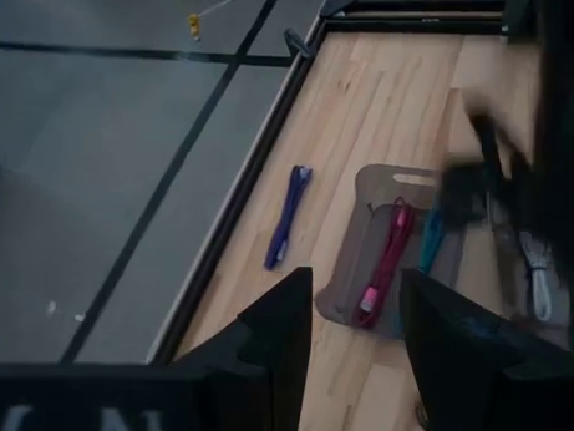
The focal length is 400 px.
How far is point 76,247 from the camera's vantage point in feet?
6.733

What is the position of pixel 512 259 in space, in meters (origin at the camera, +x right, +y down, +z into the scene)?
(0.270, 0.053, 0.456)

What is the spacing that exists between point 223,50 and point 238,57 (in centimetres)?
14.0

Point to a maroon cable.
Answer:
[385, 262]

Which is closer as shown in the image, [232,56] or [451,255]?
[451,255]

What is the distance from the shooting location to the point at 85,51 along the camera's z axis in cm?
293.8

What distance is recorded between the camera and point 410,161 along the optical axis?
569 mm

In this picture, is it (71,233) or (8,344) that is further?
(71,233)

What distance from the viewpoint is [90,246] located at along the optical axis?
6.638 ft

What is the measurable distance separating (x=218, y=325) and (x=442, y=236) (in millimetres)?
319

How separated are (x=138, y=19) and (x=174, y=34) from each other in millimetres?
440

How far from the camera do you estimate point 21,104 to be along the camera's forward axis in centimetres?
287.4

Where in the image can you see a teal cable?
(430, 239)

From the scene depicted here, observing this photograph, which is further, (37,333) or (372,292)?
(37,333)

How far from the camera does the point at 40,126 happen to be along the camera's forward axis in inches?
105.21

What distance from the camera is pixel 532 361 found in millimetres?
57

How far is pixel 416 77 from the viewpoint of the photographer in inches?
25.11

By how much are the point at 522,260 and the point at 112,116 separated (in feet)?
8.150

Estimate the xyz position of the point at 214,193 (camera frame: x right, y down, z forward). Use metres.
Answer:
(-0.328, -0.100, 1.906)
